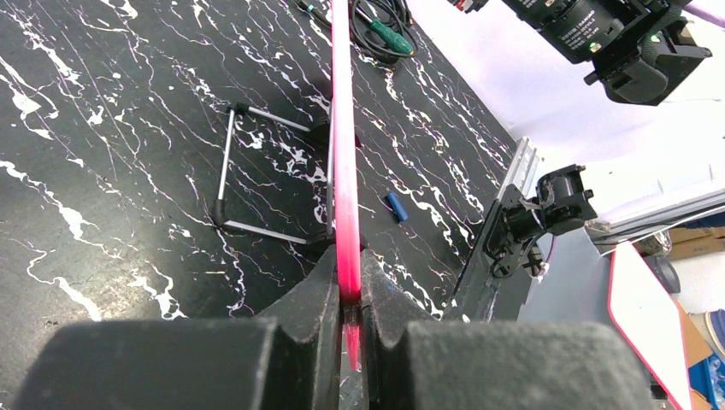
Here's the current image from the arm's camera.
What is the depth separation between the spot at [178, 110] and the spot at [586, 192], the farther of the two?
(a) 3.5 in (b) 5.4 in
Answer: b
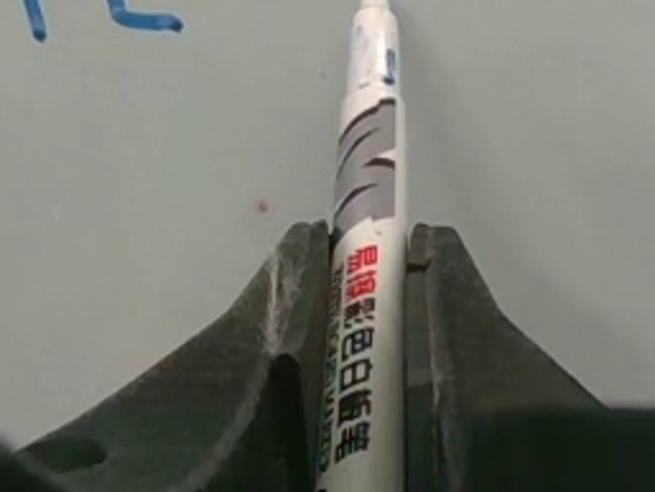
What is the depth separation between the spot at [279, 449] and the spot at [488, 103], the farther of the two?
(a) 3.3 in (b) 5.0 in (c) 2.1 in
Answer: b
